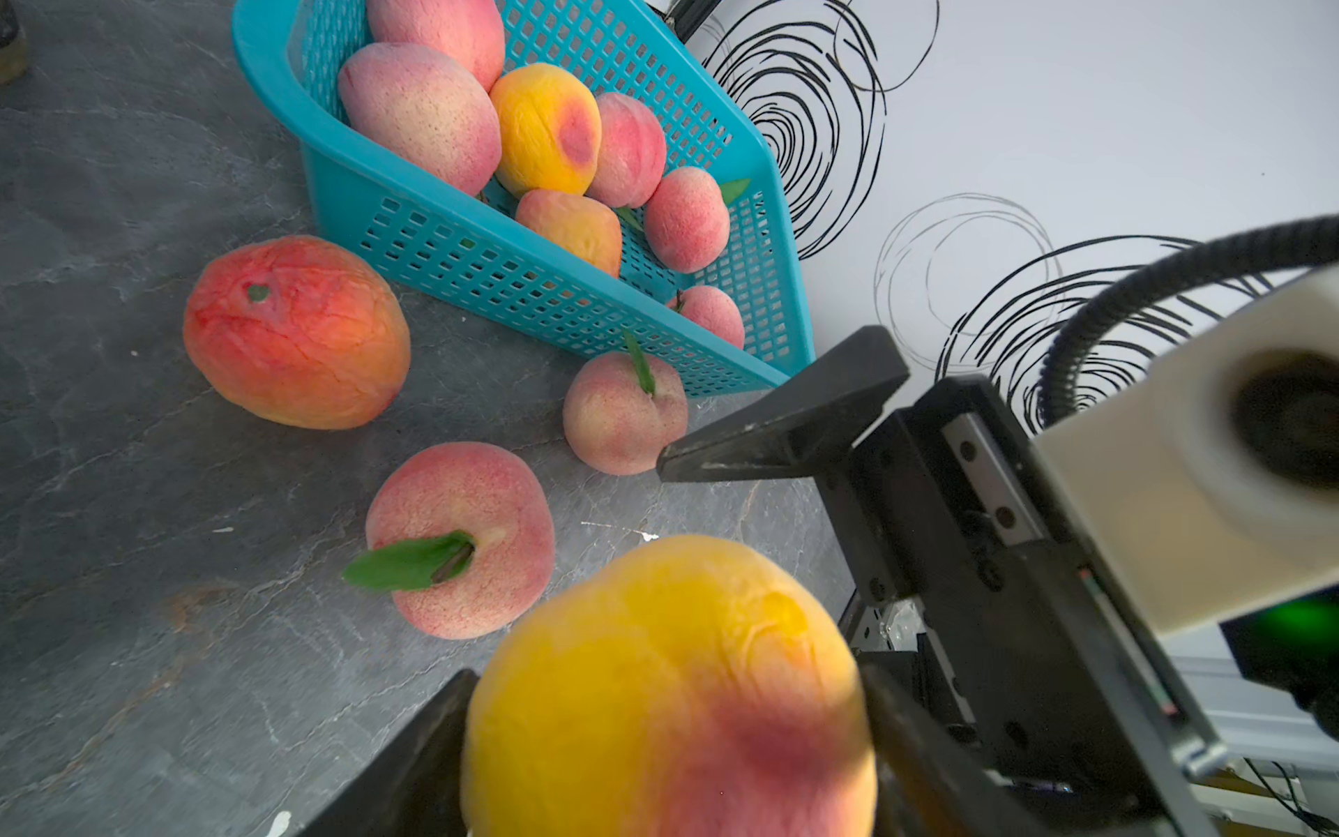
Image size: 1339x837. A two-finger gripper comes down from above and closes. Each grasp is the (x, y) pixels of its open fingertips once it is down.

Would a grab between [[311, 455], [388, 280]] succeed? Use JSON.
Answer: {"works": false, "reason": "blocked"}

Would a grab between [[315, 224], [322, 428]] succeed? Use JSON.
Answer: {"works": false, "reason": "blocked"}

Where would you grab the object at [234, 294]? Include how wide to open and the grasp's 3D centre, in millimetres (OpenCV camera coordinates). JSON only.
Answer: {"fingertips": [[206, 237], [395, 417]], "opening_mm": 88, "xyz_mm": [-144, -34, 188]}

